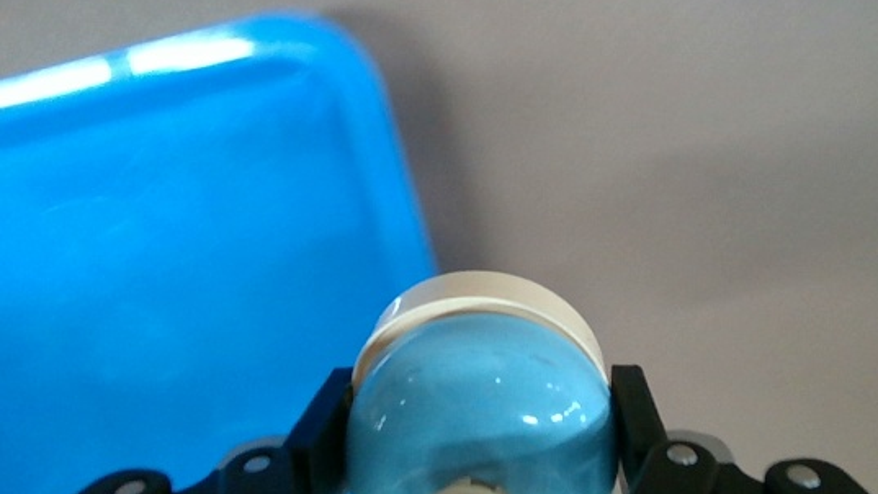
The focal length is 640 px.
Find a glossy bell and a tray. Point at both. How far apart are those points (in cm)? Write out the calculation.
Glossy bell: pixel (483, 421), depth ≈ 11.7 cm
Tray: pixel (162, 259), depth ≈ 27.2 cm
Gap across the image ≈ 14.9 cm
Depth gap = 27.2 - 11.7 = 15.5 cm
Distance = √(gap across the image² + depth gap²) = √(14.9² + 15.5²) = 21.5 cm
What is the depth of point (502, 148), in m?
0.262
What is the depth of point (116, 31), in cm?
25.4
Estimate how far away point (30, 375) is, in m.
0.285
